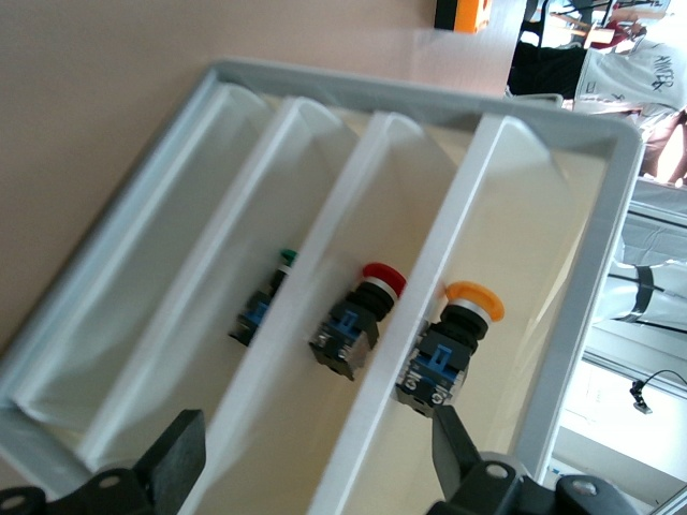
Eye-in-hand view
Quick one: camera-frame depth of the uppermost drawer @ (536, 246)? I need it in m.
Roughly 0.259 meters from the viewpoint.
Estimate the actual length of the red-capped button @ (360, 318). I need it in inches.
Around 2.7 inches, longest side.
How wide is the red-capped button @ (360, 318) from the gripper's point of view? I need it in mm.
28 millimeters
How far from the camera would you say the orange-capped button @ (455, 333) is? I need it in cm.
That's 21.1 centimeters.
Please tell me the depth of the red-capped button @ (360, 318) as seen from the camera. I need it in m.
The red-capped button @ (360, 318) sits about 0.231 meters away.
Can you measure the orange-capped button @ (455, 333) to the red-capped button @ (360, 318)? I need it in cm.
Around 5.2 centimeters.
